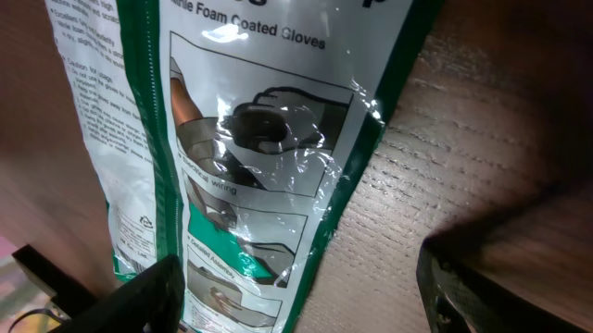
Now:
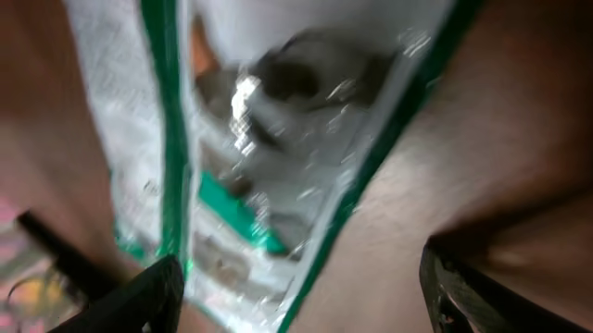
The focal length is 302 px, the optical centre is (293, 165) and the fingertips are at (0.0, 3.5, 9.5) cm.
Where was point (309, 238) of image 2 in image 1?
[294, 264]
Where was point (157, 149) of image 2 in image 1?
[150, 185]
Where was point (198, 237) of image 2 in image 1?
[191, 267]
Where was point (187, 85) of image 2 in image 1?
[172, 131]
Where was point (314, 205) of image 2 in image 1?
[295, 233]
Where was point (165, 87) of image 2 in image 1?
[153, 132]
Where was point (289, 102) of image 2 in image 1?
[262, 146]
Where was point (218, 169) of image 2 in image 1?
[204, 205]
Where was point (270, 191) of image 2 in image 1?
[252, 224]
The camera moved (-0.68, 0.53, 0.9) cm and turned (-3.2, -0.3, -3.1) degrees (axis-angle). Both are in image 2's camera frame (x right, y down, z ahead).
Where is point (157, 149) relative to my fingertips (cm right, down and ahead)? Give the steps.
Match in image 1: (150, 185)
Lens distortion: small, but the shift is too small to rely on once the turn is undone
Depth by eye ≈ 12.6 cm
Right of the camera = (x - centre x) × depth / focal length = (157 - 293) × 12.6 / 302 = -5.7 cm
Down from the camera = (y - centre y) × depth / focal length = (149 - 165) × 12.6 / 302 = -0.7 cm
Offset = (right, down, depth) - fingertips = (-5.7, -0.7, 12.6) - (0.0, 3.5, 9.5) = (-5.7, -4.2, 3.1) cm
Is that point where the fingertips would close? no
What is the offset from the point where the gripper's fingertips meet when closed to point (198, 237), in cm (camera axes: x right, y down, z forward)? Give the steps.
Match in image 1: (191, 267)
Lens distortion: small
With the camera's turn undone = (191, 267) rotated by (3.2, 0.3, 3.1) degrees = (190, 243)
Parallax in x = 190 - 198 = -8 px, too small to triangulate
Depth by eye ≈ 14.0 cm
Right of the camera = (x - centre x) × depth / focal length = (198 - 293) × 14.0 / 302 = -4.4 cm
Down from the camera = (y - centre y) × depth / focal length = (237 - 165) × 14.0 / 302 = 3.3 cm
Offset = (right, down, depth) - fingertips = (-4.4, 3.3, 14.0) - (0.0, 3.5, 9.5) = (-4.4, -0.2, 4.5) cm
Is that point where the fingertips would close? no
